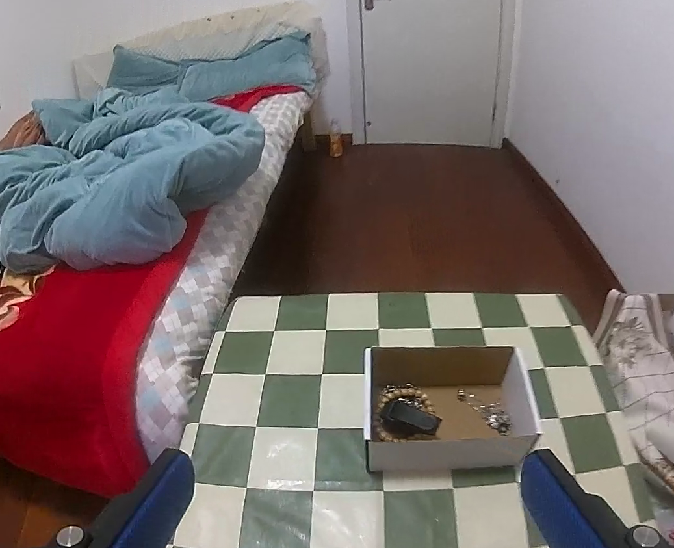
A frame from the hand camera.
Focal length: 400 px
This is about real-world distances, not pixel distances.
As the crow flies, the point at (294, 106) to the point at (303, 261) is 26.5 in.
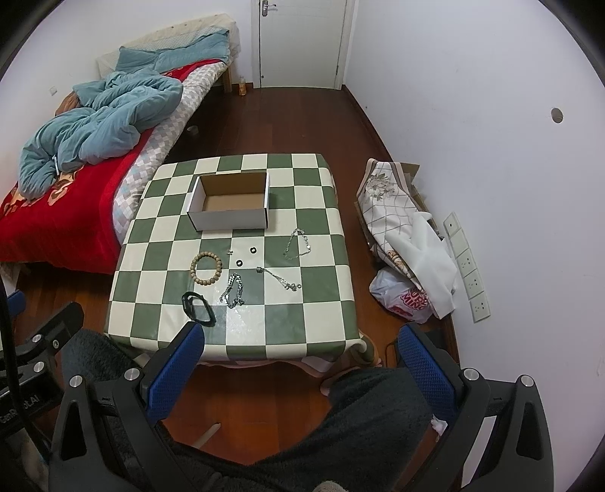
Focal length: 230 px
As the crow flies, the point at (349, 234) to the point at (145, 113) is 40.3 in.
